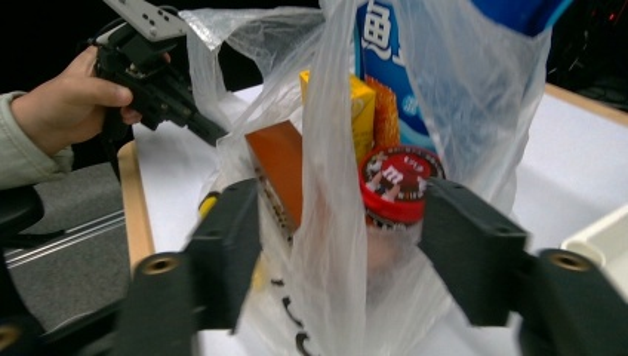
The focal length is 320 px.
In camera coordinates, the red round candy tub at (396, 186) has a depth of 215 mm.
The surface at (565, 221) lies at roughly 276 mm from the camera.
The surface at (502, 254) is at a depth of 69 mm.
